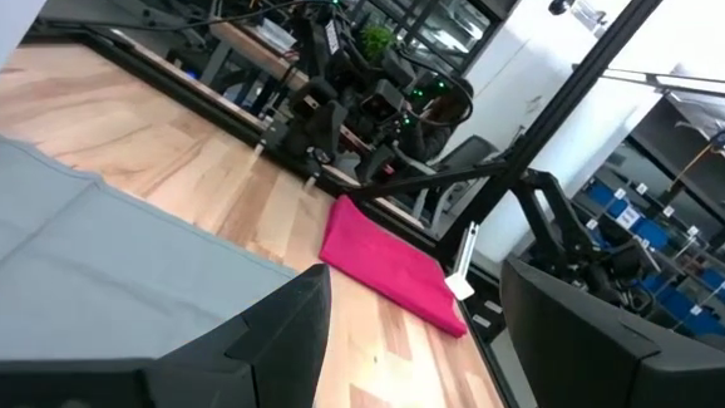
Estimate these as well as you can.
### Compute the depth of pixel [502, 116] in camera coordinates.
Its depth is about 14.7ft.

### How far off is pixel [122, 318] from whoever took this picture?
0.9ft, roughly.

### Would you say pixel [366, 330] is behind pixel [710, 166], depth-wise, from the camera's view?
Nope.

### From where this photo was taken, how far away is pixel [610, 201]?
Around 13.8ft.

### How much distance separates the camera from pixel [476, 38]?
It's roughly 14.2ft from the lens.

